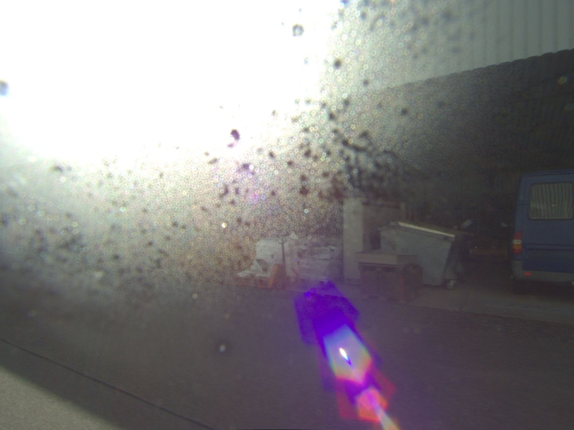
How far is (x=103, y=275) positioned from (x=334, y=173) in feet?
44.4

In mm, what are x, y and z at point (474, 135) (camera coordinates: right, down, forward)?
(7118, -2909, 13687)

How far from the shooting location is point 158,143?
17.3m

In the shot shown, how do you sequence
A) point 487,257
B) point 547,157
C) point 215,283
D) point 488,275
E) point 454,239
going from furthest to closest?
1. point 547,157
2. point 487,257
3. point 488,275
4. point 215,283
5. point 454,239

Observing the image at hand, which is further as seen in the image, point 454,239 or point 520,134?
point 520,134

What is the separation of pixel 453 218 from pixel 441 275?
1084 cm

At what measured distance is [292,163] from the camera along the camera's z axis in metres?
19.6

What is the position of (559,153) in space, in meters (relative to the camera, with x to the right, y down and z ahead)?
(11.50, -2.52, 15.37)

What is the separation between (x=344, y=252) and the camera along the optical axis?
844 cm

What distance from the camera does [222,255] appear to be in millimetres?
9902

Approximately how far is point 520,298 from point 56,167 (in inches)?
1064

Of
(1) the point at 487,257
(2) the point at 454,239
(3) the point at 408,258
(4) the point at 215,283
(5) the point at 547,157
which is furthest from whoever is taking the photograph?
(5) the point at 547,157

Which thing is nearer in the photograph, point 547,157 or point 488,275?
point 488,275

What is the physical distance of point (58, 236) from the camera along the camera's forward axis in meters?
16.0

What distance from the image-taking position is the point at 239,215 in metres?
9.60

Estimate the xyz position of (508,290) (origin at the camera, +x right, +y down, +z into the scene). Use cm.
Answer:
(483, 158, 785)

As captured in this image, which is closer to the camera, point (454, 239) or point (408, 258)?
point (408, 258)

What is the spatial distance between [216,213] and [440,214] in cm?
1203

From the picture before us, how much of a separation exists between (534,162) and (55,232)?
22.5 m

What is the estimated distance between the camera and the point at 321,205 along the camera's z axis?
1246 centimetres

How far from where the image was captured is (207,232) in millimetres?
10218

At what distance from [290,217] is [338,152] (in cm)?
691

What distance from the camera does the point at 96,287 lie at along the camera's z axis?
7745 millimetres
